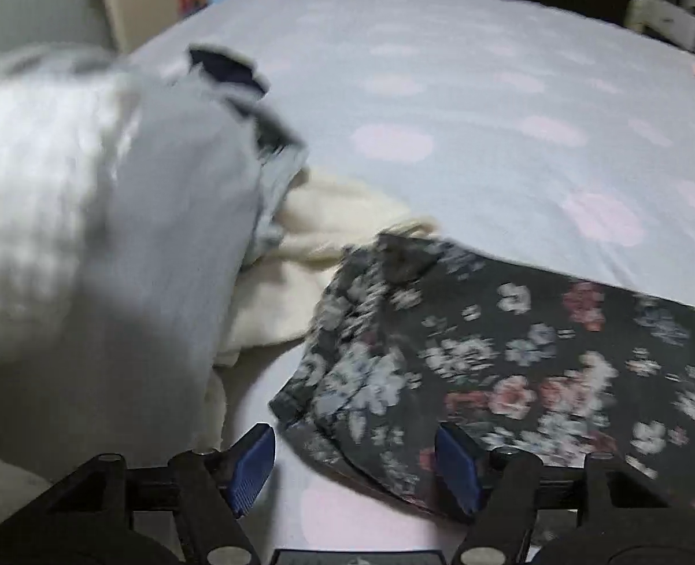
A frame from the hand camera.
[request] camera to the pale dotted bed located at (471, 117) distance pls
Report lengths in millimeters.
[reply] 408
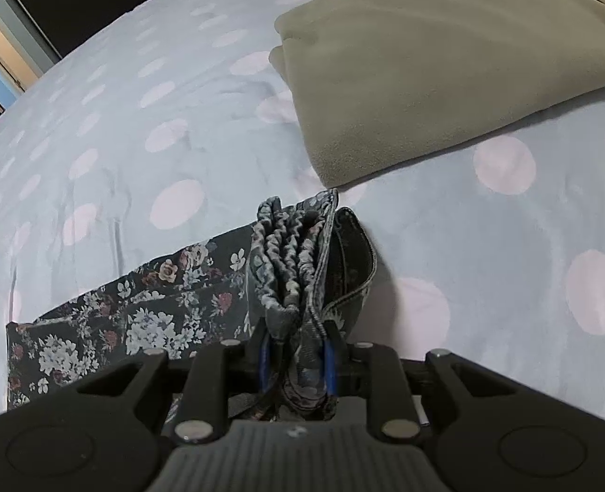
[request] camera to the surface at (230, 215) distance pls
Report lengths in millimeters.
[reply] 354
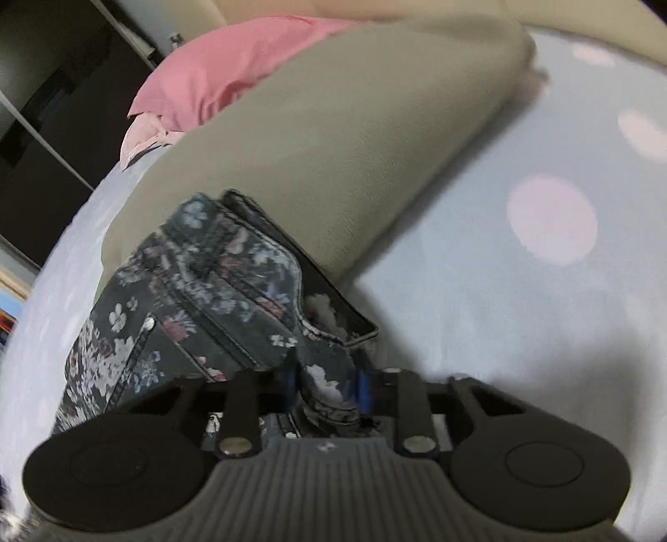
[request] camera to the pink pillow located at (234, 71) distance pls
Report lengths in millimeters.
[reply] 417
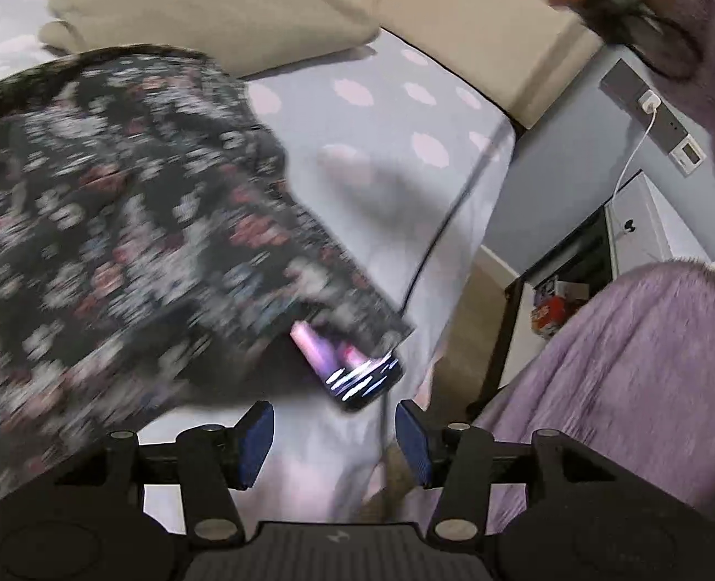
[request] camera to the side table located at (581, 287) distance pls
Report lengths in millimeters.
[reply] 1011
